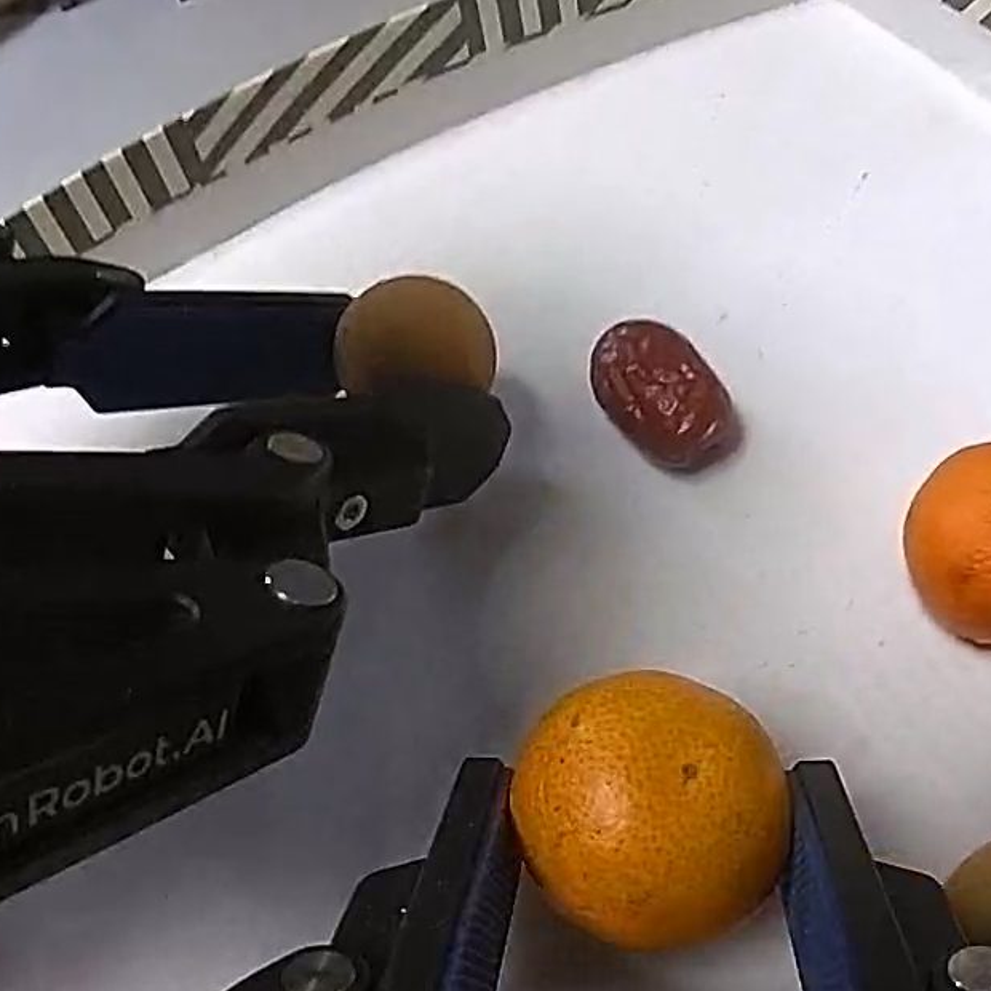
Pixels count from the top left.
Query: In the image, which direction should the brown round fruit at pixel (416, 325) be nudged to increase its distance from the large orange at pixel (646, 793), left or right?
A: left
B: right
Result: A
Query: Suppose the brown round fruit at pixel (416, 325) is dragged straight away from the large orange at pixel (646, 793). Which way does it move in the camera's view, left or right?
A: left
B: right
Result: A
Query: Suppose the image is rotated 180 degrees. Which of the large orange at pixel (646, 793) or the brown round fruit at pixel (416, 325) would end up nearer the bottom edge?
A: the large orange
B: the brown round fruit
Result: B
